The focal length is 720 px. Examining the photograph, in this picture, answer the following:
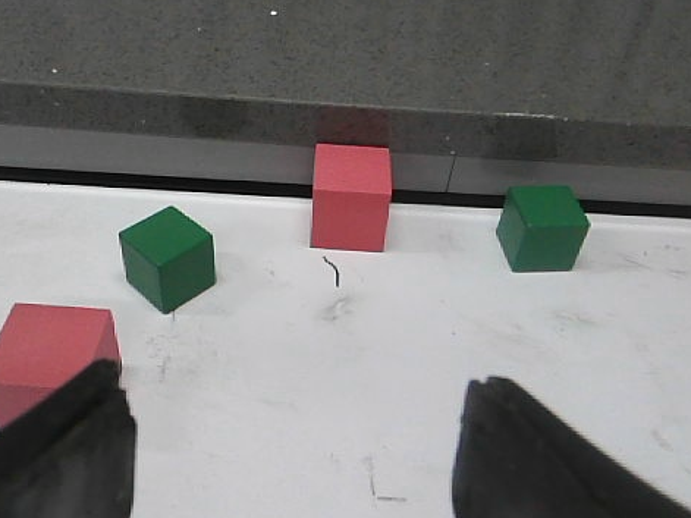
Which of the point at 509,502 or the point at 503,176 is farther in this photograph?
the point at 503,176

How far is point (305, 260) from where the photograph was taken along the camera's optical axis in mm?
566

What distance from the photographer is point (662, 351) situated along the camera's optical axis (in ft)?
1.726

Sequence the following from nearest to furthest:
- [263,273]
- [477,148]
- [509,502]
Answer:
[509,502] → [263,273] → [477,148]

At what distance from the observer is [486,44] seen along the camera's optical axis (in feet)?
2.117

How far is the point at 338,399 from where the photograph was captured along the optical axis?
1.552ft

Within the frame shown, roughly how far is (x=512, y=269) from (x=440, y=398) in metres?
0.142

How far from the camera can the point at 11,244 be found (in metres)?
0.556

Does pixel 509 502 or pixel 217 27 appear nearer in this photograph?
pixel 509 502

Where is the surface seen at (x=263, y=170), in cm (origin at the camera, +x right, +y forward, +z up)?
(-7.1, 61.7, 7.6)

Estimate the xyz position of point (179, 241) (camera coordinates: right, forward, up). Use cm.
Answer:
(-11.7, 50.1, 1.2)

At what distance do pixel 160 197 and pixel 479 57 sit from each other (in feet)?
0.980

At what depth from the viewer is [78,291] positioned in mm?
525

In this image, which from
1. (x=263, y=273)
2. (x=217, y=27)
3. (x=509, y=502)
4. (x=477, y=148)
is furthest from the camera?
(x=217, y=27)

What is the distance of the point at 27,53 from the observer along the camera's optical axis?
58.4cm

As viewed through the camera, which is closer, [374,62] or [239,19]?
[374,62]

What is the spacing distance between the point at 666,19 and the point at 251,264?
1.541ft

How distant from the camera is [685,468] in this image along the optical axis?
45.7 centimetres

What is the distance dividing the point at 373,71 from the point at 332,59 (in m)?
0.038

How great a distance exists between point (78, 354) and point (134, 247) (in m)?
0.106

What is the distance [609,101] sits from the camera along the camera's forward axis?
58.8 centimetres

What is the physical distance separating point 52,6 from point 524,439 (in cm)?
67.3

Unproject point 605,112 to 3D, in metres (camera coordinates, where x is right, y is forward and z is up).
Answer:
(0.203, 0.576, 0.115)
